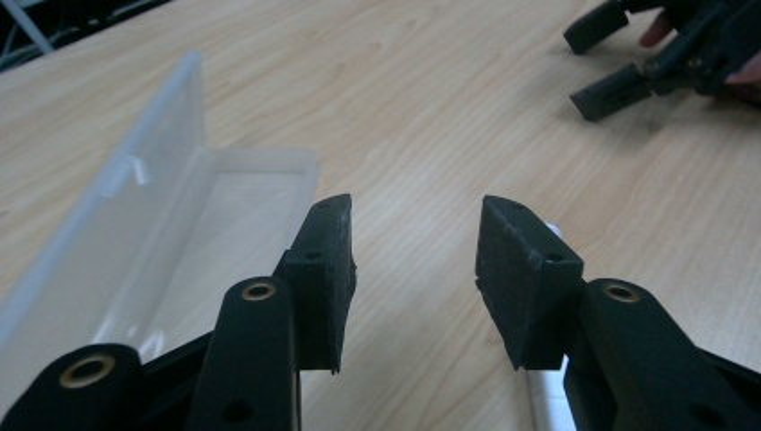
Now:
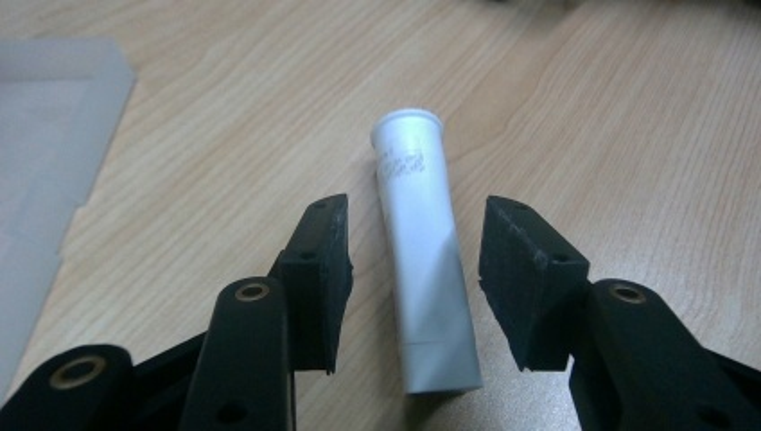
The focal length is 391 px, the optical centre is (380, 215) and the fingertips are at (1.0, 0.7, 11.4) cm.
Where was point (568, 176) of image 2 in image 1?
[658, 277]
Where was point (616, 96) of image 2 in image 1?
[697, 210]
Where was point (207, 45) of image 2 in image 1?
[366, 150]
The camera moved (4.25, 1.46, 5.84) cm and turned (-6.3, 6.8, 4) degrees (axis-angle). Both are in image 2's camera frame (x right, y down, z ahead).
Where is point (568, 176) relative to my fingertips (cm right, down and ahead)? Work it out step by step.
In image 1: (658, 277)
Lens distortion: small
Without the rotation = (658, 277) rotated by (6.3, -6.8, -4) degrees = (593, 214)
Parallax in y = 214 − 176 = 38 px
Pixels from centre = 214 − 215 = -1 px
Depth = (focal length × move down − pixels from centre × move ahead) ÷ parallax = (391 × 1.46 − (-1) × 5.84) ÷ 38 = (570.86 − (-5.84)) ÷ 38 = 576.7 ÷ 38 = 15.2 cm
Right of the camera = (x − centre x) × depth ÷ focal length = (568 − 380) × 15.2 ÷ 391 = 7.3 cm
Down from the camera = (y − centre y) × depth ÷ focal length = (176 − 215) × 15.2 ÷ 391 = -1.5 cm
Offset = (right, down, depth) − fingertips = (7.3, -1.5, 15.2) − (1.0, 0.7, 11.4) = (6.3, -2.2, 3.8) cm
If I closed now, would that point be between the fingertips? no
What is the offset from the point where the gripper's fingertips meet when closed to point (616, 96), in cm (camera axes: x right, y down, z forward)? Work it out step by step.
In image 1: (697, 210)
Lens distortion: small
Without the rotation = (697, 210) rotated by (6.3, -6.8, -4) degrees = (627, 150)
Parallax in y = 150 − 96 = 54 px
Pixels from centre = 150 − 215 = -65 px
Depth = (focal length × move down − pixels from centre × move ahead) ÷ parallax = (391 × 1.46 − (-65) × 5.84) ÷ 54 = (570.86 − (-379.6)) ÷ 54 = 950.46 ÷ 54 = 17.6 cm
Right of the camera ≈ 10.7 cm
Down from the camera ≈ -5.5 cm
Offset = (right, down, depth) − fingertips = (10.7, -5.5, 17.6) − (1.0, 0.7, 11.4) = (9.7, -6.2, 6.2) cm
If I closed now, would that point be between the fingertips? no
